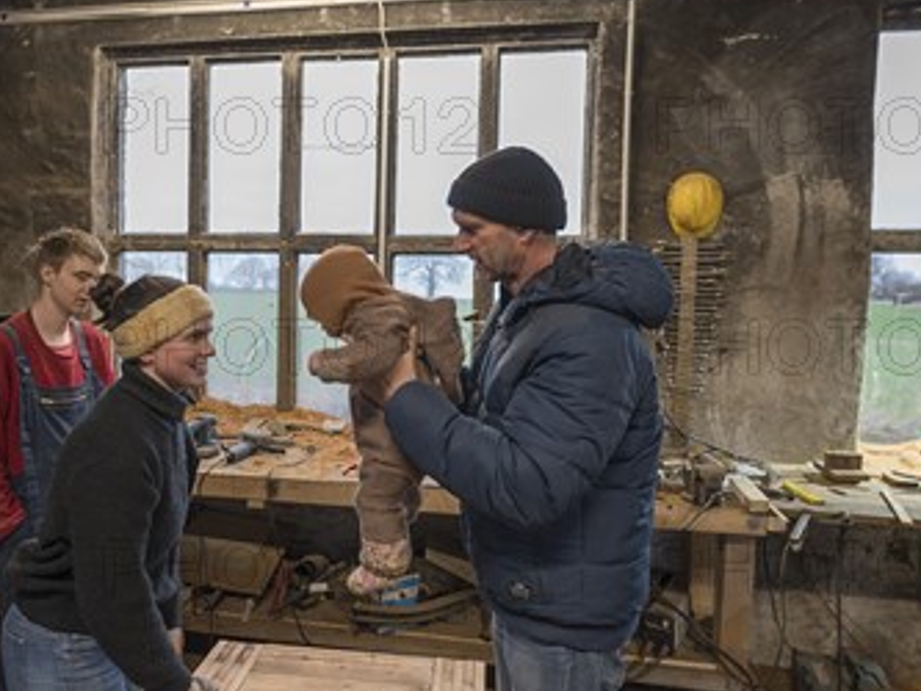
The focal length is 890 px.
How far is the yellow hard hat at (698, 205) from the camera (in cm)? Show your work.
Opposite edges: (694, 170), (694, 239)
Actual span ≈ 29.2 cm
Span in pixels = 239 − 170 = 69 px
Distance from the camera = focal length × actual span ÷ span in pixels = 890 × 29.2 ÷ 69 = 376.6 cm
